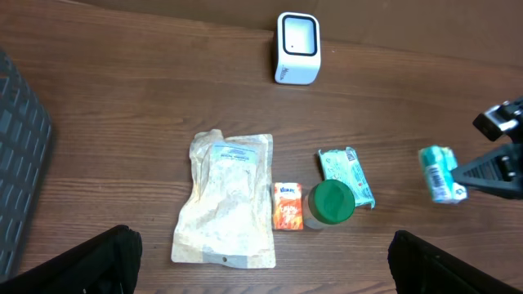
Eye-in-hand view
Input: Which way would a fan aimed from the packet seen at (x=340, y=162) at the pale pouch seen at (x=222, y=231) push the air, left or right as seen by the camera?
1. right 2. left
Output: 2.
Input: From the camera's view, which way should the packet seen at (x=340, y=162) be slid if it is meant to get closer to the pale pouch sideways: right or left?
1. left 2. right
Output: 1.
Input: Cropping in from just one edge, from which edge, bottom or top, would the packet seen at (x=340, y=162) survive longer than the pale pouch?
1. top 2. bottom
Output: 2.
